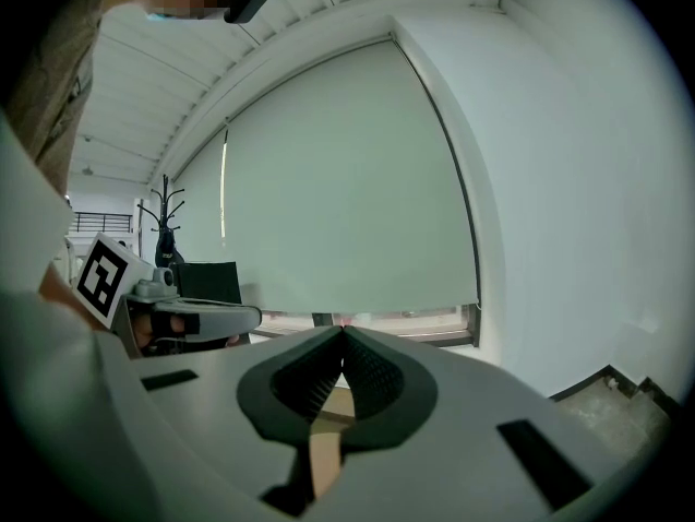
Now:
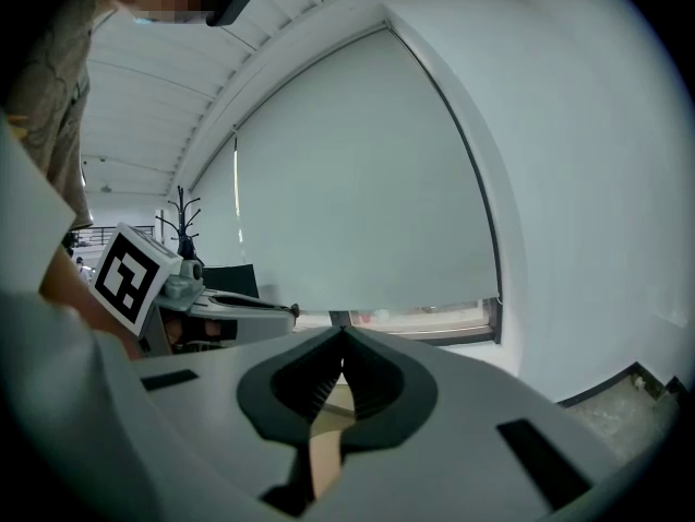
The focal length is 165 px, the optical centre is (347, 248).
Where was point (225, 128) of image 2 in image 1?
[217, 119]
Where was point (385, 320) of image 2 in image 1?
[367, 323]
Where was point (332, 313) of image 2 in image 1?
[315, 315]
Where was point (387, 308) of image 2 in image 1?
[369, 311]
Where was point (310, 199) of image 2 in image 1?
[299, 199]
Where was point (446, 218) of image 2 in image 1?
[431, 227]
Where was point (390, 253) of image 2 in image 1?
[375, 257]
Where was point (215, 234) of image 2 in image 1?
[197, 227]
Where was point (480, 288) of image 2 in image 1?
[459, 294]
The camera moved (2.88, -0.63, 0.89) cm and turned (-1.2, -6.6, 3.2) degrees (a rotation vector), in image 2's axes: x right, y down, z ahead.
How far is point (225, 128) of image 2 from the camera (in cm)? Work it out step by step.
Same point in image 1: (217, 119)
Lens distortion: too large to triangulate
Depth by eye: about 135.8 cm
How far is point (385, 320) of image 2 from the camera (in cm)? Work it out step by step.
Same point in image 1: (367, 323)
Lens distortion: small
With the camera's turn undone = (367, 323) rotated by (1.2, 6.6, -3.2) degrees = (391, 319)
Shift in x = 391 - 385 = 6 px, too small to triangulate
Depth by eye: about 108.8 cm
